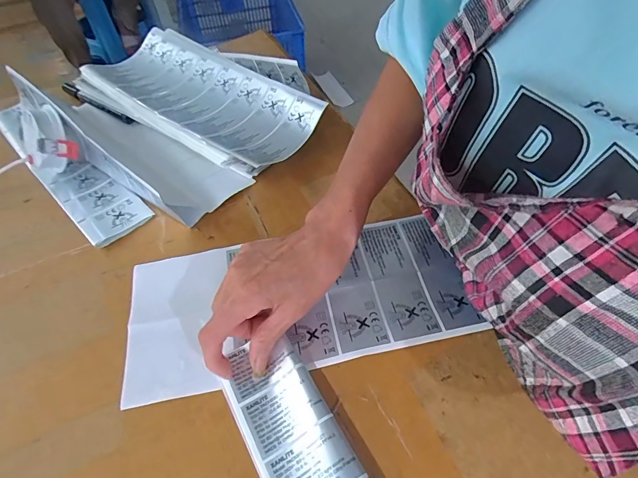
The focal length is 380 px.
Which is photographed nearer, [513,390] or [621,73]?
[621,73]

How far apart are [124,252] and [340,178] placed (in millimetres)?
223

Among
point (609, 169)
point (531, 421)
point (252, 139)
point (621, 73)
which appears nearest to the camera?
point (621, 73)

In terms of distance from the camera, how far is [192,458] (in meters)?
0.27

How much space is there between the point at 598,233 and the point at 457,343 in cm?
15.9

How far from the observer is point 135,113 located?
47.6 centimetres

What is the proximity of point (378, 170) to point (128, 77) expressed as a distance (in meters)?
0.40

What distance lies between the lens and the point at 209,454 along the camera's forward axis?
0.876ft

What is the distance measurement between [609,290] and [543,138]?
7.7cm

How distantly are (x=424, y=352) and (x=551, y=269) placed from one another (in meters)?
0.14

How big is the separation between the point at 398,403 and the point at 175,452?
0.16 metres

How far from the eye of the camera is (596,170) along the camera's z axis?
17.4cm

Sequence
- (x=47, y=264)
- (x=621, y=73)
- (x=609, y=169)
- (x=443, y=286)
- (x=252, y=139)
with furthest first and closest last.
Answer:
(x=252, y=139) → (x=47, y=264) → (x=443, y=286) → (x=609, y=169) → (x=621, y=73)

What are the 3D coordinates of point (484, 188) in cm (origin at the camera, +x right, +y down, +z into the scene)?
(9.6, -2.9, 22.0)

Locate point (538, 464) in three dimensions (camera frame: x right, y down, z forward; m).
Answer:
(0.145, 0.149, 0.252)

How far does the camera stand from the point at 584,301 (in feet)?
0.55

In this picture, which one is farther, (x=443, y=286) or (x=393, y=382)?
(x=443, y=286)

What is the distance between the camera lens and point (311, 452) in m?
0.26

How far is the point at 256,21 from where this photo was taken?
83.29 inches

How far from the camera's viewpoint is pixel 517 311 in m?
0.20

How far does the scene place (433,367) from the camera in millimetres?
291

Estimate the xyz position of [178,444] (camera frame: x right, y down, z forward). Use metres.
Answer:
(-0.100, 0.147, 0.271)

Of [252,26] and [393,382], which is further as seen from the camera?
[252,26]
